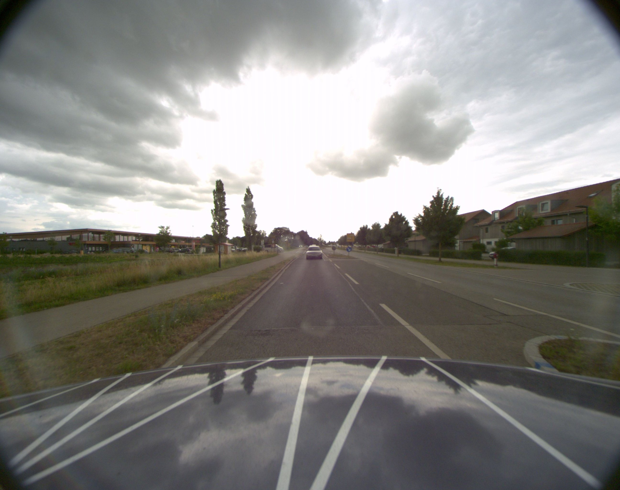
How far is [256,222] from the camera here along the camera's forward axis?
5146 cm

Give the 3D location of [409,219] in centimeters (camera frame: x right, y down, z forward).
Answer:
(1513, -429, 3366)

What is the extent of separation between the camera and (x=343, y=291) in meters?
7.94

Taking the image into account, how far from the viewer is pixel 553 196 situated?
35789 millimetres

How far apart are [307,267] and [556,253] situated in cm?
1910

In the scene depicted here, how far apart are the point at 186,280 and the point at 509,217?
5080cm

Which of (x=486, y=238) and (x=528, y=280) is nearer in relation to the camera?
(x=528, y=280)

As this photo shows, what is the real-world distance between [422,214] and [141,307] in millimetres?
23764

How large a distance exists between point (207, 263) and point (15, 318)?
853 cm

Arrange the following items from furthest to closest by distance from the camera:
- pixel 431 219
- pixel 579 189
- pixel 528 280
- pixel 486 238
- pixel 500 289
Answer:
pixel 486 238
pixel 579 189
pixel 431 219
pixel 528 280
pixel 500 289

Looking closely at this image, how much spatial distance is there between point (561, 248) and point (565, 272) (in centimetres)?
676

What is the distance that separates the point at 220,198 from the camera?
2003 inches

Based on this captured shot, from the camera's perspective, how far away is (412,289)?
25.7 ft

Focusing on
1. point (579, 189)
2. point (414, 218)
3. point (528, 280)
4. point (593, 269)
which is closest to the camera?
point (528, 280)

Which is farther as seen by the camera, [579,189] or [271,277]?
[579,189]

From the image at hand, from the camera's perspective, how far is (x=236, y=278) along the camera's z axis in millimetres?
11228

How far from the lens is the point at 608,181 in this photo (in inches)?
1158

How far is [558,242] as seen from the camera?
18018 mm

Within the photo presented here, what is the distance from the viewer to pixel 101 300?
6.94 metres

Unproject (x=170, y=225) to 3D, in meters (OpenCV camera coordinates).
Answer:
(-34.36, -5.31, 53.11)

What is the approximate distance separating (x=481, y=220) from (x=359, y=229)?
2857cm

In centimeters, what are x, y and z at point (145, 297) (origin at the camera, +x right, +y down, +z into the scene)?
(-556, 168, 731)

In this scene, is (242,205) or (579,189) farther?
(242,205)
